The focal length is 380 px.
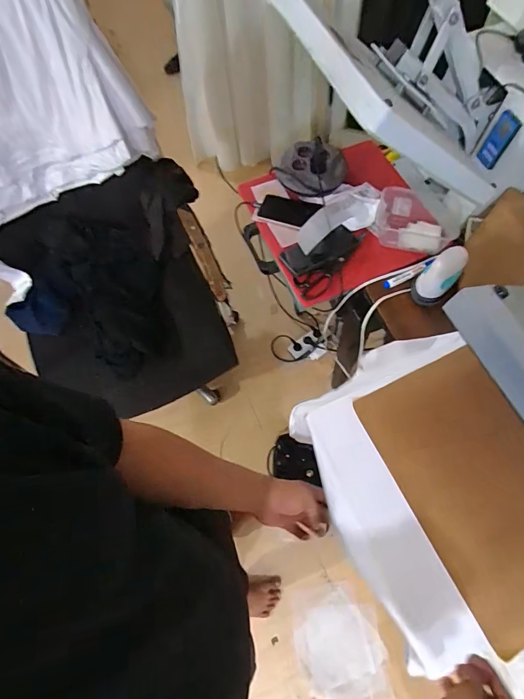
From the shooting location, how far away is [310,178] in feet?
2.991

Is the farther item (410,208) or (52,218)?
(52,218)

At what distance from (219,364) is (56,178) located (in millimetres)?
678

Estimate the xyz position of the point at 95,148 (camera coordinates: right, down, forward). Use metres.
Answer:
(-0.421, -0.514, 1.083)

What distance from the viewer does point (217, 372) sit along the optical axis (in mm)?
1223

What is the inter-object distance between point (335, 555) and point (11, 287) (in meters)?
1.365

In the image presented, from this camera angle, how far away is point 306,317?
5.523 feet

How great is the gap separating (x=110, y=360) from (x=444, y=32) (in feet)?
3.789

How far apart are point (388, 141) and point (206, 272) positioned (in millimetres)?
686

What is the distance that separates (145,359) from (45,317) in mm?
333

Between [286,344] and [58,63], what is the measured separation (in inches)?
41.58

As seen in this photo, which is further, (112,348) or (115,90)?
(112,348)

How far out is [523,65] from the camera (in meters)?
0.759

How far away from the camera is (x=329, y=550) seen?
1.275 metres

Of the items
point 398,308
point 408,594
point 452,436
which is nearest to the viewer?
point 408,594

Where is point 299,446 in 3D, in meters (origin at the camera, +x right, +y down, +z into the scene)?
(0.142, 0.346, 1.282)

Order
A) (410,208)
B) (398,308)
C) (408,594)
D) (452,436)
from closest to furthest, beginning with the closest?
(408,594), (452,436), (398,308), (410,208)

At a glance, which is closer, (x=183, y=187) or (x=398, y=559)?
(x=398, y=559)

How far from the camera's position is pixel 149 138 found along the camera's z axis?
3.594 feet

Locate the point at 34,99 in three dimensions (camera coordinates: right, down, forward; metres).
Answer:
(-0.526, -0.581, 1.006)

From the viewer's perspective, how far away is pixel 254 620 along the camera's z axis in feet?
3.867

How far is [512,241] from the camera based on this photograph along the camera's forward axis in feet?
2.863

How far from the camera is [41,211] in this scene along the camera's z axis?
119.5 cm
